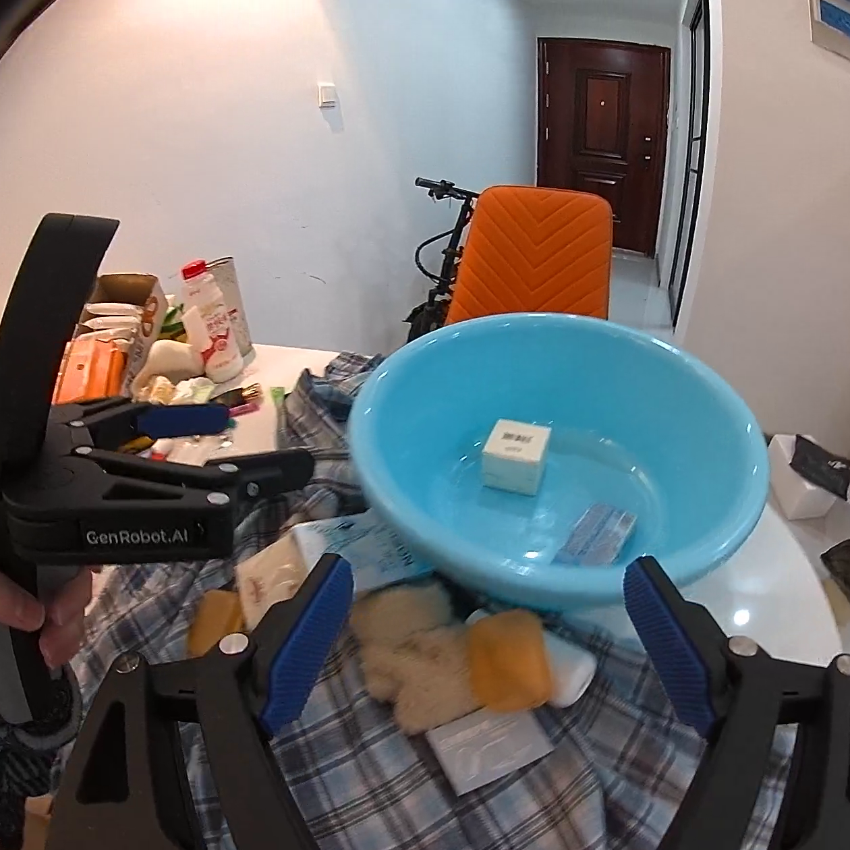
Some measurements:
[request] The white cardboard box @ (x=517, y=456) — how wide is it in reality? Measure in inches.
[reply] 2.2
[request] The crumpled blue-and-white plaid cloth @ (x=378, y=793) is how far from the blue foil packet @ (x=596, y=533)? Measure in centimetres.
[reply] 25.2
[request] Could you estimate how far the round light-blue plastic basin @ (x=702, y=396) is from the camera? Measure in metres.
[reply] 0.315
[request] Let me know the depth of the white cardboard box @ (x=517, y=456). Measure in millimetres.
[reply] 354
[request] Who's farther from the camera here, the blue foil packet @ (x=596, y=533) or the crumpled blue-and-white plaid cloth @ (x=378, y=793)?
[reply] blue foil packet
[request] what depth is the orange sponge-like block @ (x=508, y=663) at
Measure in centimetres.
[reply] 21.5
